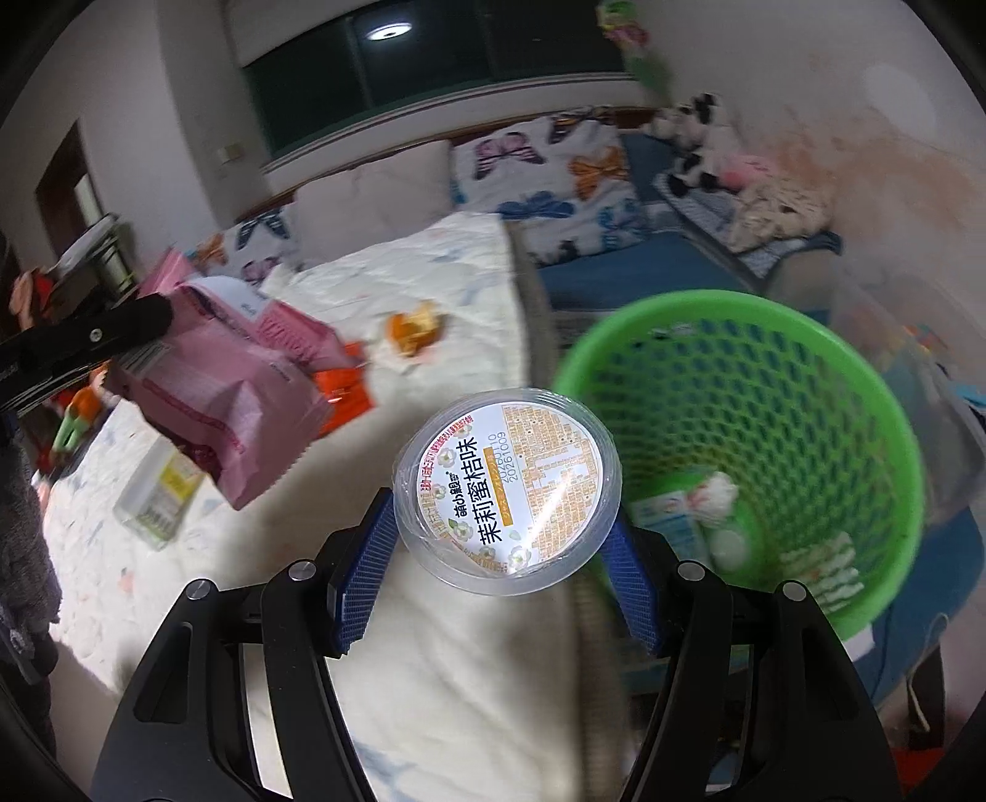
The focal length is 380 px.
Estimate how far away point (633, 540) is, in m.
0.088
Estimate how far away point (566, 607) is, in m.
0.143
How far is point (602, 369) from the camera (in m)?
0.255
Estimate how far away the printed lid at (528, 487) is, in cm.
11.4
